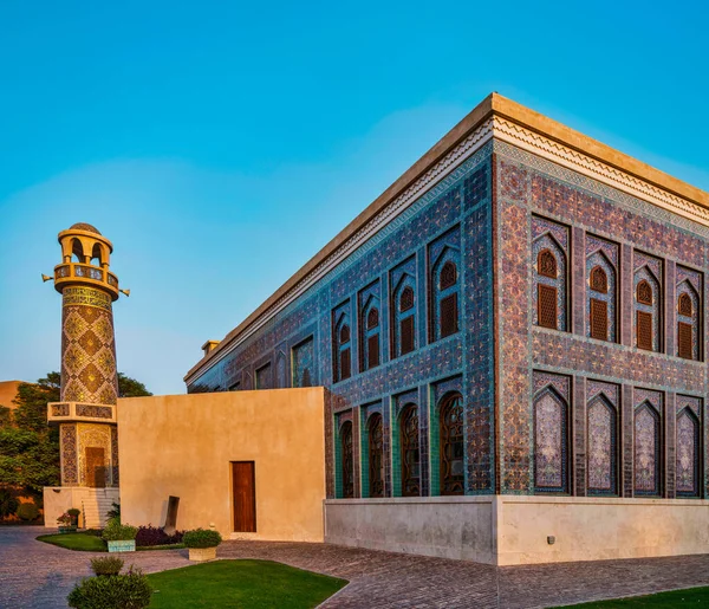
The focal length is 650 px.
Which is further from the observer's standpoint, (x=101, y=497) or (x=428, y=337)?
(x=101, y=497)

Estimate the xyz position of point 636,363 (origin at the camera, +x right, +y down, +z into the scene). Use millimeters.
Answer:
(6215, 1303, 14234)

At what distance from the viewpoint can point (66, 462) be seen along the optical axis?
29.3m

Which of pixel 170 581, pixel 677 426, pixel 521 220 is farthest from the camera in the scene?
pixel 677 426

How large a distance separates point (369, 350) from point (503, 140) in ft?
22.9

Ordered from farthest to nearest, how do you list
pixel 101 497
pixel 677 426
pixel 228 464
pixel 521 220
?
pixel 101 497 → pixel 228 464 → pixel 677 426 → pixel 521 220

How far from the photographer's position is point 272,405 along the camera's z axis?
19031mm

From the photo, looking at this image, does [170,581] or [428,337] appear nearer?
[170,581]

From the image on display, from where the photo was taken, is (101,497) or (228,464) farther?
(101,497)

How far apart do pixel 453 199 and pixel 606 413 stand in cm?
558

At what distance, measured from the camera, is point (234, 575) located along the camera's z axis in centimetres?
1048

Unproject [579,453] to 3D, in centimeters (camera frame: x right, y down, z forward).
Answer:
(446, 295, 1280)

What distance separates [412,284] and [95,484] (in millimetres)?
21555

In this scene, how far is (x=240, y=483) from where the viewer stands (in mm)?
18984

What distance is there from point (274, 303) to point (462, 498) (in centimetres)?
1308

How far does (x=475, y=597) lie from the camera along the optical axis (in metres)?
8.66

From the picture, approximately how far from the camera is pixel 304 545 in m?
17.0

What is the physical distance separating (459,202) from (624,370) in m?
5.13

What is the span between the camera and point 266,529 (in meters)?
18.3

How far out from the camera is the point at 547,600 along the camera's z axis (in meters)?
8.32

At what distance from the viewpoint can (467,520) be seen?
1210cm

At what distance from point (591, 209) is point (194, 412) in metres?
12.6

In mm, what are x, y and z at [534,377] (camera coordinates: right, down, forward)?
(3474, 1413, 12445)
